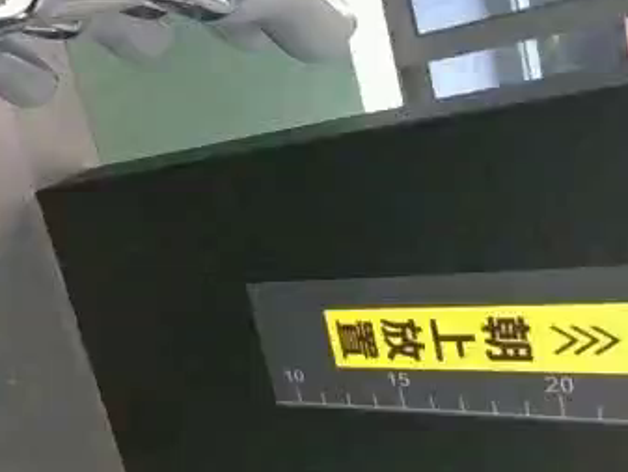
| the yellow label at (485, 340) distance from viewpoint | 233mm. |
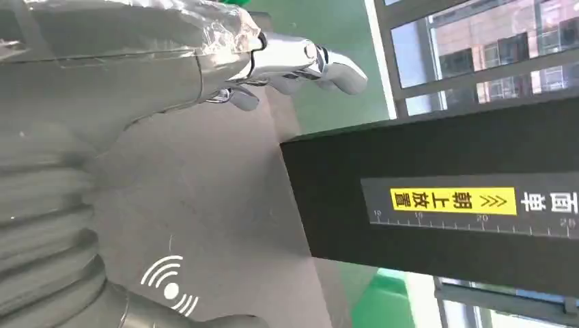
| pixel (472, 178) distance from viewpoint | 204mm. |
